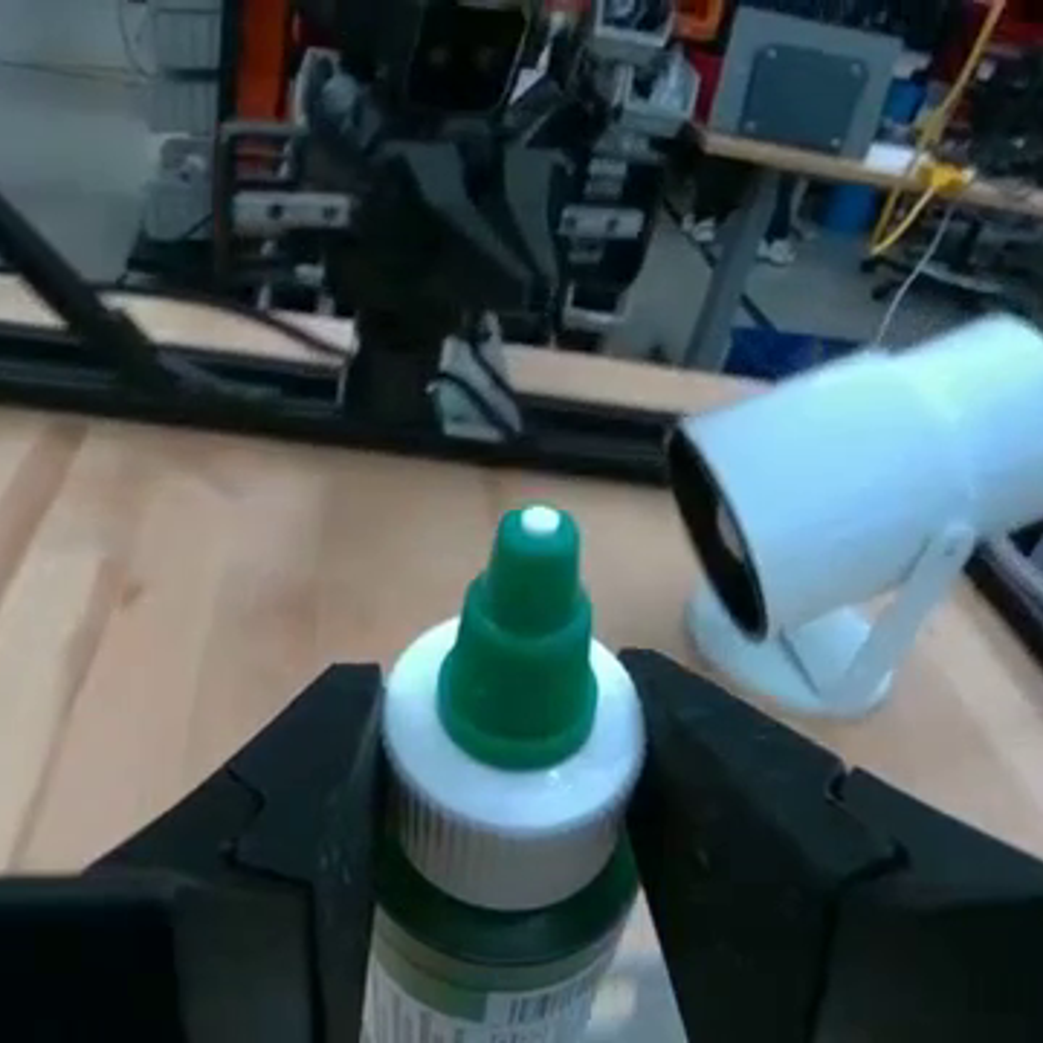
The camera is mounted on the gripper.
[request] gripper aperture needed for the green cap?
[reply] Just about 0.011 m.
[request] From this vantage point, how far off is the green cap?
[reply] Approximately 0.081 m.
